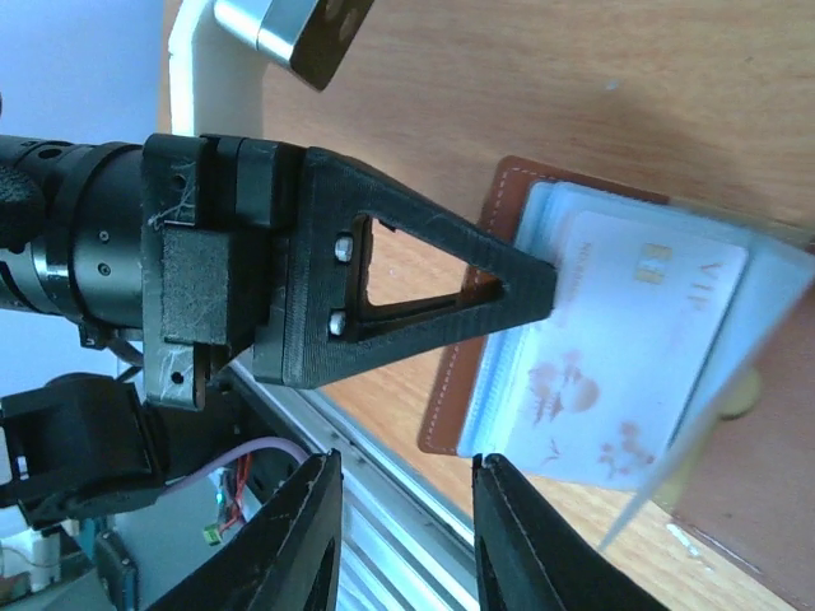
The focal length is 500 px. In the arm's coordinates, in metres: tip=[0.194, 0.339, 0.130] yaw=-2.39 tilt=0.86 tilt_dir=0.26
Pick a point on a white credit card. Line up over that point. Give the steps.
White credit card: at (604, 376)
Where the gripper would land: (616, 391)
Error right in the image ≈ -0.003 m
Error up in the image ≈ 0.004 m
Image right, in the arm's axes = (cos(yaw), sin(yaw)) = (cos(-2.39), sin(-2.39)) = (-0.731, -0.683)
Image up, in the arm's axes = (-sin(yaw), cos(yaw)) = (0.683, -0.731)
Move = error right * image right + error up * image up = -0.003 * (-0.731, -0.683) + 0.004 * (0.683, -0.731) = (0.005, -0.001) m
Goal = tip + move = (0.194, 0.339) + (0.005, -0.001) = (0.199, 0.338) m
Length of the move = sqrt(0.005^2 + (-0.001)^2) = 0.005 m
Lined up before the move (within 0.02 m)? 0.005 < 0.02, so yes
